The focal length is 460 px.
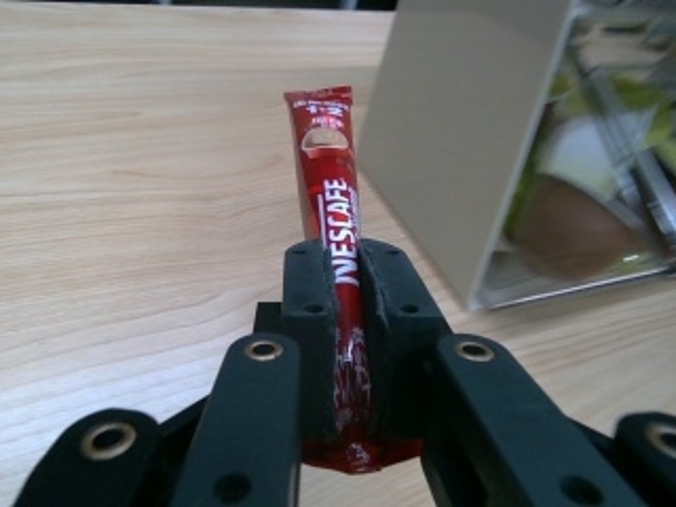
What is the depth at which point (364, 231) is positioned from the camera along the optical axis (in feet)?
0.837

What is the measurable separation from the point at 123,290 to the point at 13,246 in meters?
0.055

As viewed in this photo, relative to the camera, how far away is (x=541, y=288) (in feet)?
0.712

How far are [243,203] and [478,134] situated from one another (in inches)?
4.79

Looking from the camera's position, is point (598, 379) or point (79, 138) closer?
point (598, 379)

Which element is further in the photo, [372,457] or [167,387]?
[167,387]

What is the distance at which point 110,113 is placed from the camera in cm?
27.4

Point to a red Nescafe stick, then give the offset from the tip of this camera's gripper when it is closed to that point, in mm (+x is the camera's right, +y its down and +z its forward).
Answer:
(332, 199), offset (-1, -21, 0)

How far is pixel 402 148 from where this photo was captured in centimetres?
25.1

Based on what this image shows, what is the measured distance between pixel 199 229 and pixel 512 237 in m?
0.149

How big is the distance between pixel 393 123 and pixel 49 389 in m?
0.205

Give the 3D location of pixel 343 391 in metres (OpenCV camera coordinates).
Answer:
(0.001, 0.024, 0.079)

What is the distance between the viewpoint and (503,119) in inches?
7.51

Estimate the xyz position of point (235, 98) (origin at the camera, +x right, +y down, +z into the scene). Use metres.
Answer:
(-0.073, -0.110, 0.319)

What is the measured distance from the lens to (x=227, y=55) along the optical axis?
1.176 ft

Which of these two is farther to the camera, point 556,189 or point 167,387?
point 556,189

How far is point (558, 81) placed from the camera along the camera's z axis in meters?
0.186

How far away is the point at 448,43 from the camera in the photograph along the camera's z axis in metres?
0.208
